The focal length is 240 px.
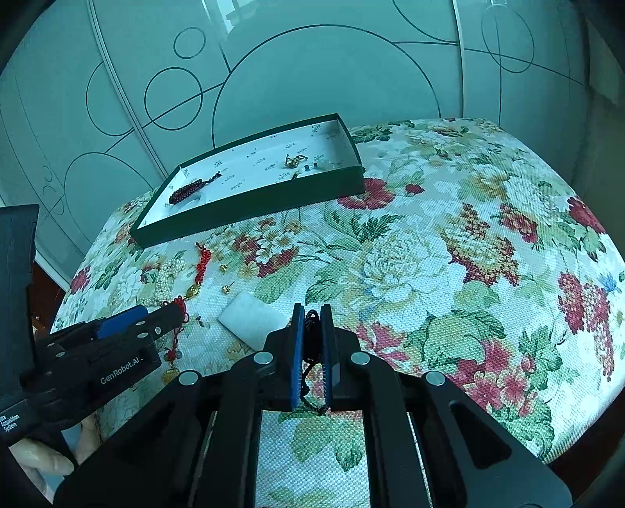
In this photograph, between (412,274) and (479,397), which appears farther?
(412,274)

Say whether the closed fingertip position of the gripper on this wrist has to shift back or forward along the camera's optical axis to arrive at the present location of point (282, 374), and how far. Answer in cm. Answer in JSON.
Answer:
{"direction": "back", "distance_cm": 6.0}

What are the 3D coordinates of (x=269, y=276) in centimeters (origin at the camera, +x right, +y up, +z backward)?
(-3.8, -2.1, -20.8)

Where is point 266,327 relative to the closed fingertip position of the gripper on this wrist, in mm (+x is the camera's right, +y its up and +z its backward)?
(-36, -20, -43)

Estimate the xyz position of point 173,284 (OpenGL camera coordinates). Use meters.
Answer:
(-0.155, -0.036, -0.234)

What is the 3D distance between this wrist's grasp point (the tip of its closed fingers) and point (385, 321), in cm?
5.6

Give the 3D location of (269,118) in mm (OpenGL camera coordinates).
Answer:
(-88, 270, -429)

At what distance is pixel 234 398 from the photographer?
0.175 ft

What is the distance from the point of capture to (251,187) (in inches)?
12.72

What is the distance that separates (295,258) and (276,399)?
160 mm

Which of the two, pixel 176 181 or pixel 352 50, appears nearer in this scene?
pixel 352 50

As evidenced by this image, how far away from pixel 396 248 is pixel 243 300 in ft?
0.443

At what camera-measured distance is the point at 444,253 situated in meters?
0.178

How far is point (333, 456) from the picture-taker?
0.102 metres

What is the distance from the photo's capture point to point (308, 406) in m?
0.128

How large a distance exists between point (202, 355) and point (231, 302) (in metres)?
0.054

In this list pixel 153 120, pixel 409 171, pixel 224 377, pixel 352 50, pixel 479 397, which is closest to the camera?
pixel 224 377

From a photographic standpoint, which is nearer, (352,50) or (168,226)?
(168,226)

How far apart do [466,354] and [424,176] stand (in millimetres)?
208

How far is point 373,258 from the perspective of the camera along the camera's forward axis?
0.194m

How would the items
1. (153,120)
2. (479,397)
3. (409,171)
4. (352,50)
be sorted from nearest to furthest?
(479,397), (409,171), (352,50), (153,120)

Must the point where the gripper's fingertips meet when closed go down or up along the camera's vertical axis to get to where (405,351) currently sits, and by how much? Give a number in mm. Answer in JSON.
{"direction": "down", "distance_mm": 27}

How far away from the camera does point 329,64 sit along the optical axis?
347 millimetres

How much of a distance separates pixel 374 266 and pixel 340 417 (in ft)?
0.379

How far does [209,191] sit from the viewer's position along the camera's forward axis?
35.8 centimetres

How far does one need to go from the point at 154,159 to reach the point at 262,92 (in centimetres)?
31.8

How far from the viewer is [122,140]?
41.5cm
